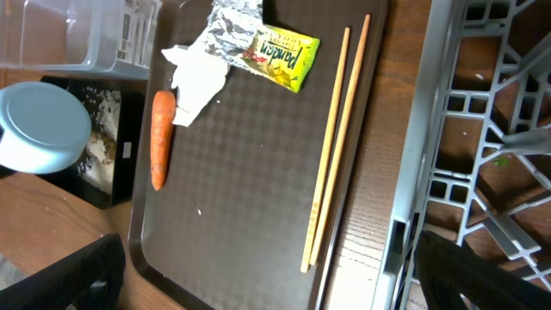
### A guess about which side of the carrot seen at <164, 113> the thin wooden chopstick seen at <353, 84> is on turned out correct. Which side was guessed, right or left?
Right

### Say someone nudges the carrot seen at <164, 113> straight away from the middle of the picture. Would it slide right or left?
Left

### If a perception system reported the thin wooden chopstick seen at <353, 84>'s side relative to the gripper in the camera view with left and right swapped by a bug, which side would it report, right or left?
Left

